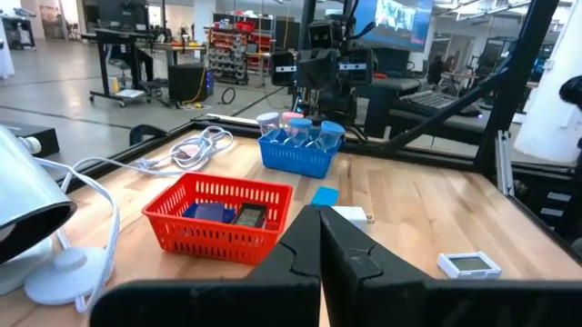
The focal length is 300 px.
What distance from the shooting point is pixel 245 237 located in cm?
30.8

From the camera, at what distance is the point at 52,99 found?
12.352ft

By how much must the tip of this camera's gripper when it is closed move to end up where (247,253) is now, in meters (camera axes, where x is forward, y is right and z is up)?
(0.209, -0.060, -0.076)

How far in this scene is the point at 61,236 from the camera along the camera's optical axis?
32.9 cm

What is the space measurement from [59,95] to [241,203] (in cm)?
479.1

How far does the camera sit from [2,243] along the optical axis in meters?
0.271

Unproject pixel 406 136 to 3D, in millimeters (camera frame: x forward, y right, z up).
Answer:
(706, 270, 71)

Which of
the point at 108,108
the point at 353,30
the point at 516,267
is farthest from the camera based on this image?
the point at 108,108

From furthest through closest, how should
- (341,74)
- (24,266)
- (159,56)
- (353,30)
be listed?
(159,56)
(353,30)
(341,74)
(24,266)

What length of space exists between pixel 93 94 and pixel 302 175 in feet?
14.311

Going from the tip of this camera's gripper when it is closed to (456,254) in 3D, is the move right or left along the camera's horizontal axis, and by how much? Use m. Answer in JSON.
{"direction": "right", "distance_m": 0.194}

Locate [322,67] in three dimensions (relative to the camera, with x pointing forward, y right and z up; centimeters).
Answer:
(49.5, 4.8, 16.6)

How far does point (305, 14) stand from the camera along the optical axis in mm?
1120

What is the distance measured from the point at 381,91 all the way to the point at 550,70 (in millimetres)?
3452

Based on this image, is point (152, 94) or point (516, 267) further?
point (152, 94)

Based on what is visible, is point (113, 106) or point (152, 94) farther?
point (152, 94)

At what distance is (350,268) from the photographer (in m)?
0.067

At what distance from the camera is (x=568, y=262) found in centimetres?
39.7

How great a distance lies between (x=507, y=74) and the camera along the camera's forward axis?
61.7 centimetres

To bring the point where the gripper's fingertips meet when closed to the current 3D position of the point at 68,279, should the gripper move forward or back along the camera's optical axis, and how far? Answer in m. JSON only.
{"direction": "forward", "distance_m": 0.162}

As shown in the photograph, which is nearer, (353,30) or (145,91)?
(353,30)

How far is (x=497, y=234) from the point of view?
445 mm

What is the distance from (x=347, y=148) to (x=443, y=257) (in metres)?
0.403

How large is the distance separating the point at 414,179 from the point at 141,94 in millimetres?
4142

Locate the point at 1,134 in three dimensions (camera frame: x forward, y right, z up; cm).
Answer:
(25.2, -25.2, 2.7)

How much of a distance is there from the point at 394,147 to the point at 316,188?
291mm

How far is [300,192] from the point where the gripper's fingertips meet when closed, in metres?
0.401
